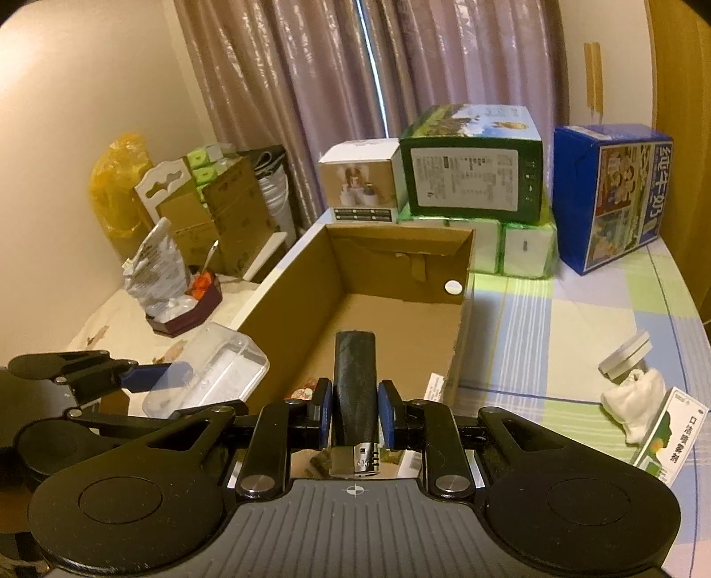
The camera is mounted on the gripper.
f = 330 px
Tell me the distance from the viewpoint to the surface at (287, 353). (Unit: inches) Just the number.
16.3
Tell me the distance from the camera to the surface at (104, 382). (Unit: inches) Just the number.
6.3
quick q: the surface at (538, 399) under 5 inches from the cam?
No.
